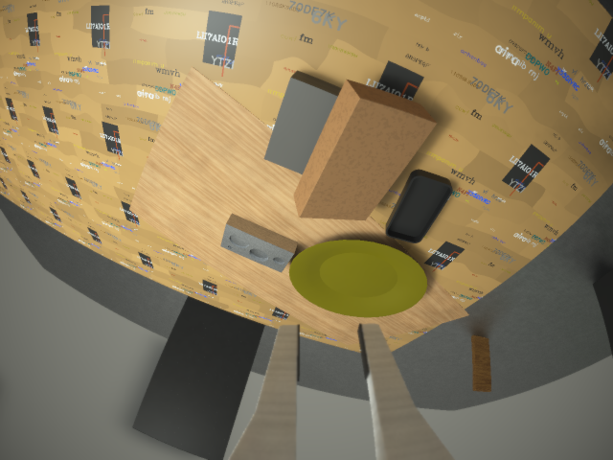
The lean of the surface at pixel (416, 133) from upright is 64°.
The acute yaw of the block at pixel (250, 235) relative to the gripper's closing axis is 21°.
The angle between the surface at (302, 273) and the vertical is 67°.
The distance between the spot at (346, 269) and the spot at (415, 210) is 7.1 inches.
